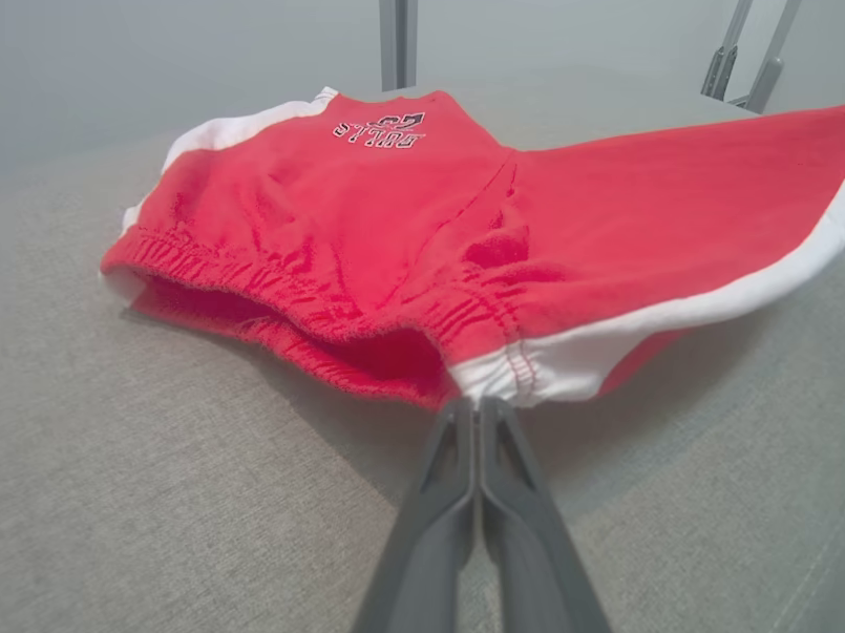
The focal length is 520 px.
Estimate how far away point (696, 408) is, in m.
0.220
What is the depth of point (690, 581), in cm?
17.3
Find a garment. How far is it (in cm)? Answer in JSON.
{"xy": [401, 235], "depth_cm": 24.3}
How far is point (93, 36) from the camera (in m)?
0.491
